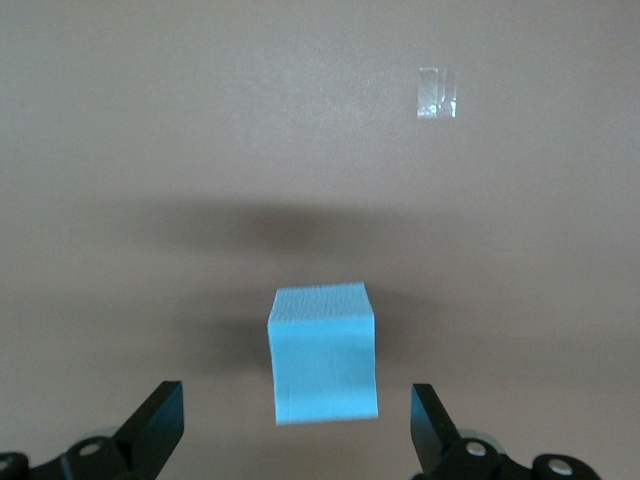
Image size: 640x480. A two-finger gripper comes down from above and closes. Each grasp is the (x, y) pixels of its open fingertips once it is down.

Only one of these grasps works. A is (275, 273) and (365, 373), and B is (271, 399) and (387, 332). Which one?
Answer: B

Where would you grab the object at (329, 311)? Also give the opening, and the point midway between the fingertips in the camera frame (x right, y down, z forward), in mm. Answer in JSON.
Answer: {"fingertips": [[260, 351], [386, 343]], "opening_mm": 79, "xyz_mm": [0, 65, 244]}

